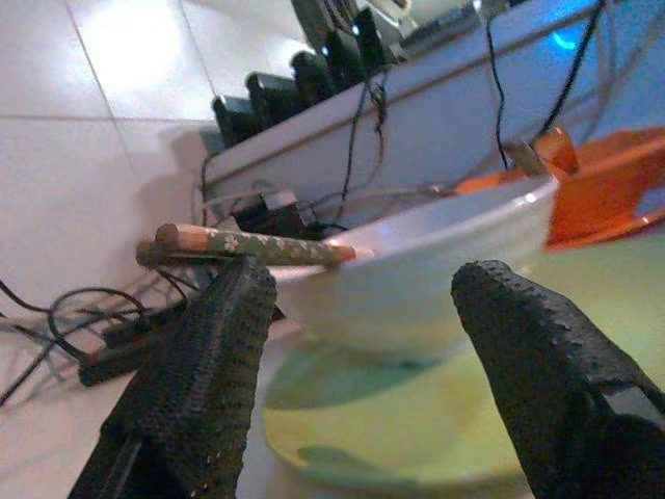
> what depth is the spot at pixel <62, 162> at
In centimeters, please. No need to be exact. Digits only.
58
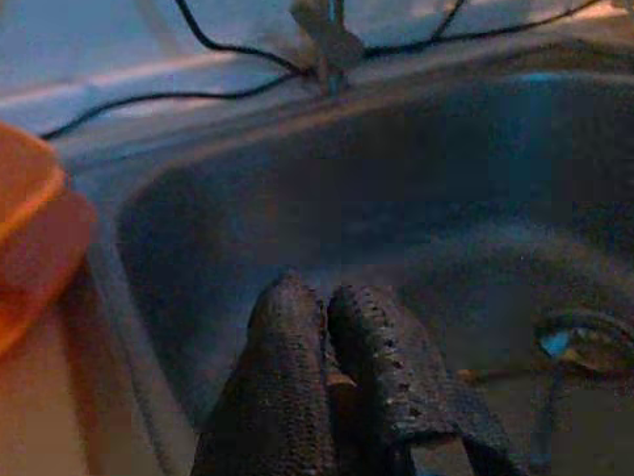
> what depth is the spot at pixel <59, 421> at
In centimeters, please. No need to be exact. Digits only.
20
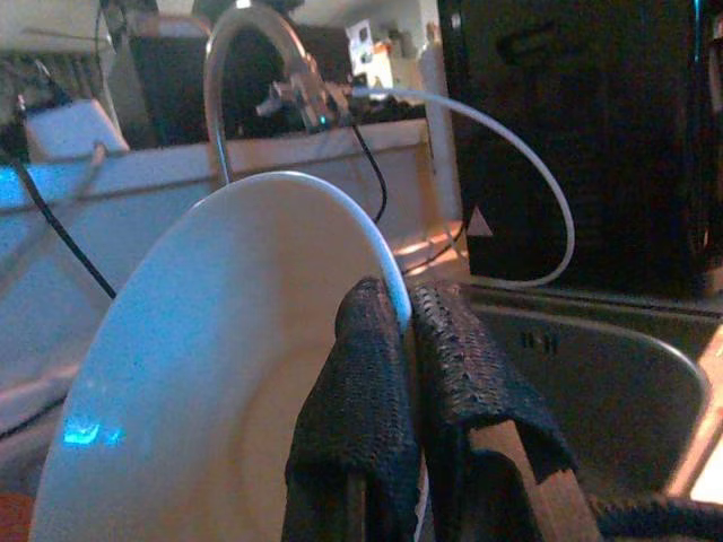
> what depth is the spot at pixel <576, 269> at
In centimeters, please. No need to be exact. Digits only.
54
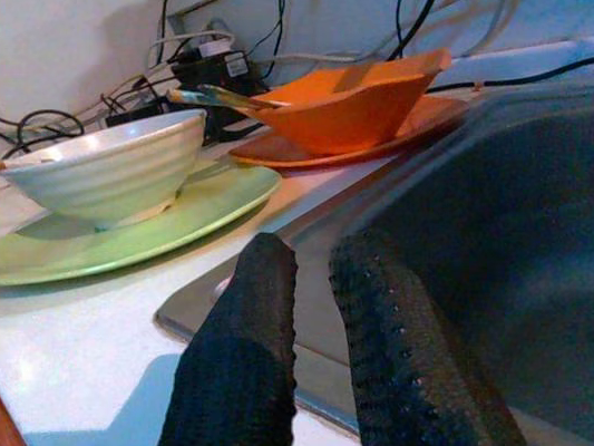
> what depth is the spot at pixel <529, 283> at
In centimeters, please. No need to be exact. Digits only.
40
